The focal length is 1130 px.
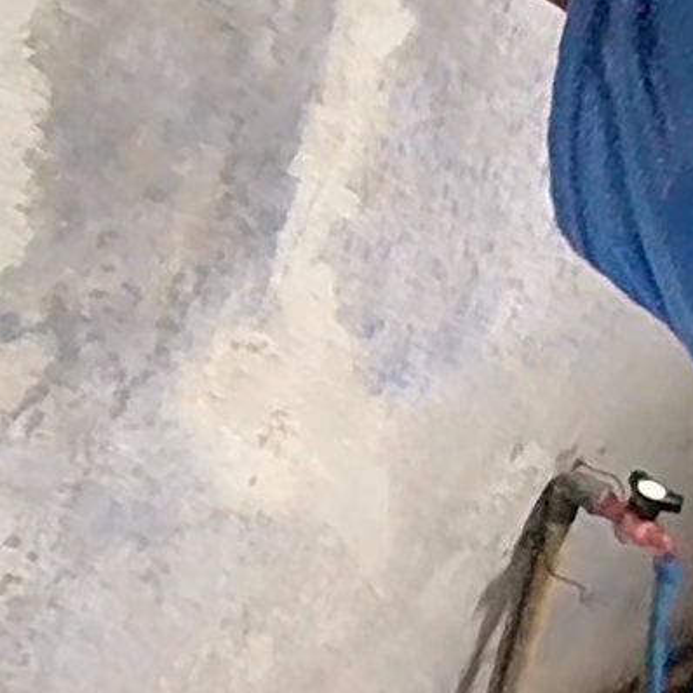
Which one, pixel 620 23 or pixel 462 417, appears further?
pixel 462 417

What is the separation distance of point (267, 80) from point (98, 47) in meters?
0.10

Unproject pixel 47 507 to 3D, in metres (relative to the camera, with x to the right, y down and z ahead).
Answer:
(-0.179, 0.096, 0.674)

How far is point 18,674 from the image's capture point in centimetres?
72.9

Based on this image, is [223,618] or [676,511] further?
[676,511]

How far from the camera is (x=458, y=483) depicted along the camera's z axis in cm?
93.7

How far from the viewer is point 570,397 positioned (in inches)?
38.26

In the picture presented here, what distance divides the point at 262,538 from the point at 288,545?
0.03m

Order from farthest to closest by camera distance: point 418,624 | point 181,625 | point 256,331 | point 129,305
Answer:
point 418,624 > point 181,625 > point 256,331 > point 129,305

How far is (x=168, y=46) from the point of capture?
562mm

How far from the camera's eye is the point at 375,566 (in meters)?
0.92

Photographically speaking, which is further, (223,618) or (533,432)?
(533,432)

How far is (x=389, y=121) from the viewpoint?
26.67 inches

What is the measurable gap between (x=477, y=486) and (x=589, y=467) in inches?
5.25

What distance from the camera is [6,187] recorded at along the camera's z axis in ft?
1.80

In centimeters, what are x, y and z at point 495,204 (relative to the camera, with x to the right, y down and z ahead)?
(10.3, -9.8, 77.5)

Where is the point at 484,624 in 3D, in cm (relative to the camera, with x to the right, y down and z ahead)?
(13.5, 27.1, 111.0)

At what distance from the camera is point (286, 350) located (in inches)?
28.48

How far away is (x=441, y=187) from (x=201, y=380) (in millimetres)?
201

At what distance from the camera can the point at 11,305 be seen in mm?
584

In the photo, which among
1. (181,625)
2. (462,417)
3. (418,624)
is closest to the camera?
(181,625)

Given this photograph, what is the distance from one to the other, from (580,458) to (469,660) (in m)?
0.26

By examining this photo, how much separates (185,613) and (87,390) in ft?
0.75
